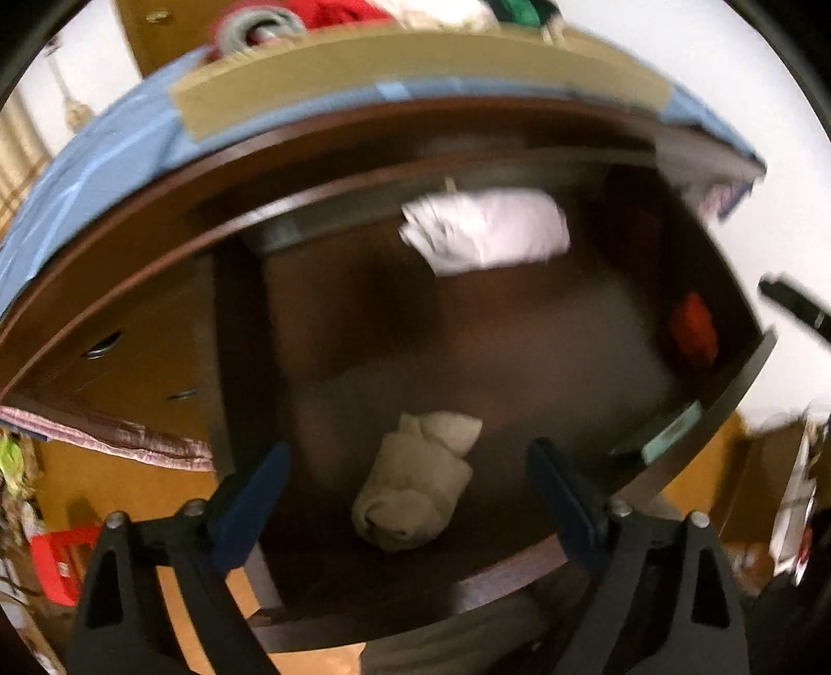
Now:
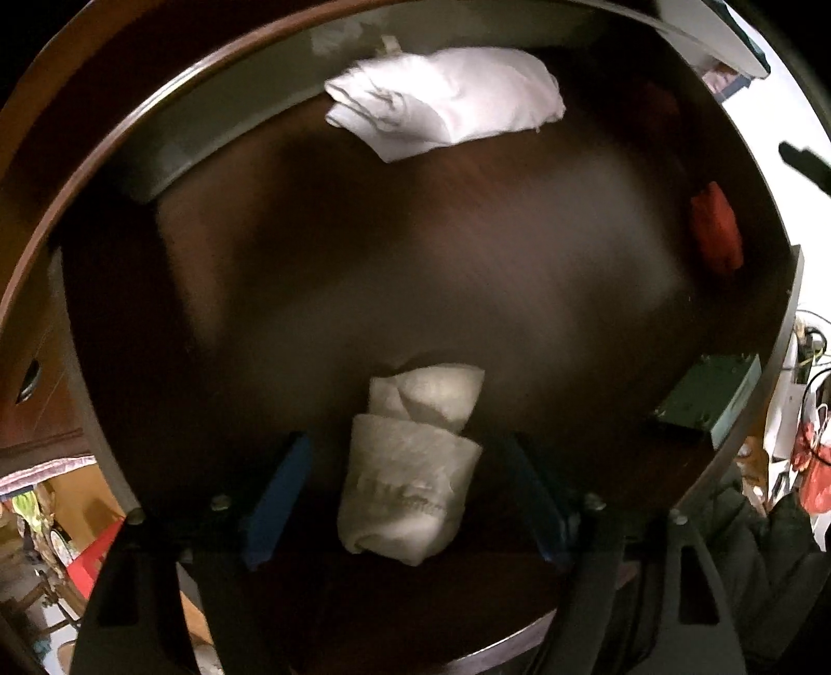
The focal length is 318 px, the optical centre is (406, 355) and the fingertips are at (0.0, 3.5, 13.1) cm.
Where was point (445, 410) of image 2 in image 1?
[449, 442]
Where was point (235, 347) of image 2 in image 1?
[313, 381]
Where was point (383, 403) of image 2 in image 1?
[407, 429]
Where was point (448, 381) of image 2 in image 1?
[455, 424]
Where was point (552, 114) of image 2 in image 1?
[558, 250]
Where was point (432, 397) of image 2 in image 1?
[441, 432]
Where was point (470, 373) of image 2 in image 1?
[472, 421]
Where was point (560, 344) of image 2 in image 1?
[545, 411]
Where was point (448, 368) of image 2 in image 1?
[456, 415]
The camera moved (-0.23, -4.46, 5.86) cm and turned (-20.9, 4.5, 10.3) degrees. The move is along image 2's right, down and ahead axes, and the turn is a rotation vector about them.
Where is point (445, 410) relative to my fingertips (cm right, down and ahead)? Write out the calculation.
Same point in image 1: (449, 442)
Lens distortion: small
Corrected for the turn = (449, 442) rotated by (20.9, -4.5, -10.3) degrees = (427, 318)
Shift in y = 318 - 410 = -92 px
Pixels from centre = 318 - 355 = -37 px
Depth = (focal length * move down - pixels from centre * move ahead) / shift = (318 * (-4.46) - (-37) * 5.86) / (-92) = (-1418.28 - (-216.82)) / (-92) = -1201.46 / (-92) = 13.1 cm
Right of the camera = (x - centre x) * depth / focal length = (445 - 406) * 13.1 / 318 = 1.6 cm
Down from the camera = (y - centre y) * depth / focal length = (410 - 355) * 13.1 / 318 = 2.3 cm
From the fingertips = (right, down, depth) - fingertips = (1.6, 2.3, 13.1) - (0.0, 3.5, 13.1) = (1.6, -1.2, 0.0) cm
If I closed now, would that point be between the fingertips? maybe
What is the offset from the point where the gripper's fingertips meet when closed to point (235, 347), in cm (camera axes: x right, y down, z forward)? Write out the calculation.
Same point in image 1: (313, 381)
Lens distortion: large, but it mostly cancels out here
Corrected for the turn = (313, 381) rotated by (20.9, -4.5, -10.3) degrees = (278, 282)
Shift in y = 282 - 347 = -65 px
Pixels from centre = 282 - 355 = -73 px
Depth = (focal length * move down - pixels from centre * move ahead) / shift = (318 * (-4.46) - (-73) * 5.86) / (-65) = (-1418.28 - (-427.78)) / (-65) = -990.5 / (-65) = 15.2 cm
Right of the camera ≈ -9.0 cm
Down from the camera ≈ -0.4 cm
From the fingertips = (right, down, depth) - fingertips = (-9.0, -0.4, 15.2) - (0.0, 3.5, 13.1) = (-9.0, -3.9, 2.1) cm
If I closed now, would that point be between the fingertips? no
